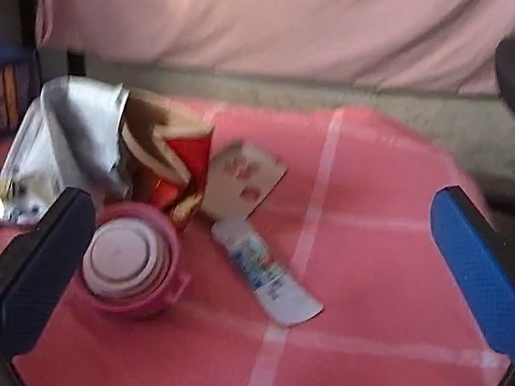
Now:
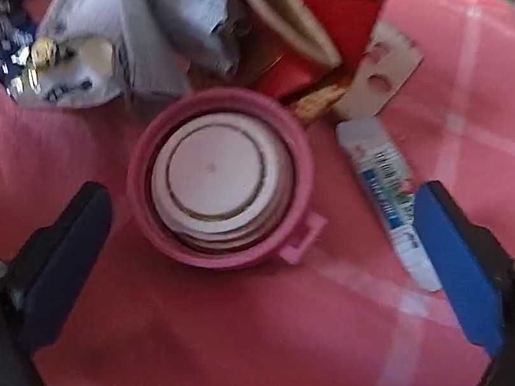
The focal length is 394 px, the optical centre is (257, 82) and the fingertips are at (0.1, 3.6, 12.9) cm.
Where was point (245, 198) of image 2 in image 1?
[139, 267]
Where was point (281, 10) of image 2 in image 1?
[151, 151]
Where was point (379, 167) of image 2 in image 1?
[245, 250]
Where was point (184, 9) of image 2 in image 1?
[95, 155]
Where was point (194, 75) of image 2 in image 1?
[107, 198]
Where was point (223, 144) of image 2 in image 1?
[123, 237]
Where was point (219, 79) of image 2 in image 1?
[121, 199]
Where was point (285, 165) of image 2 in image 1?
[162, 245]
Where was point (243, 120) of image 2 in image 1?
[135, 222]
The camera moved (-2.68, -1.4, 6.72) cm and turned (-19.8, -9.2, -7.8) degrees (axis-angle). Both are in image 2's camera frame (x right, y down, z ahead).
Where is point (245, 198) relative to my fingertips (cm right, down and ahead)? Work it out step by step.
Match in image 1: (139, 267)
Lens distortion: too large to triangulate
Estimated depth ≈ 10.4 cm
Right of the camera = (x - centre x) · depth / focal length = (245 - 257) · 10.4 / 394 = -0.3 cm
Down from the camera = (y - centre y) · depth / focal length = (198 - 82) · 10.4 / 394 = 3.1 cm
From the fingertips = (right, down, depth) - fingertips = (-0.3, 3.1, 10.4) - (0.1, 3.6, 12.9) = (-0.4, -0.5, -2.5) cm
Between the fingers? maybe
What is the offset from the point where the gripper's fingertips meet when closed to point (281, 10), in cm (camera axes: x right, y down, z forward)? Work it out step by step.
Match in image 1: (151, 151)
Lens distortion: too large to triangulate
Estimated depth ≈ 12.2 cm
Right of the camera = (x - centre x) · depth / focal length = (281 - 257) · 12.2 / 394 = 0.7 cm
Down from the camera = (y - centre y) · depth / focal length = (10 - 82) · 12.2 / 394 = -2.2 cm
From the fingertips = (right, down, depth) - fingertips = (0.7, -2.2, 12.2) - (0.1, 3.6, 12.9) = (0.6, -5.8, -0.7) cm
Between the fingers? no
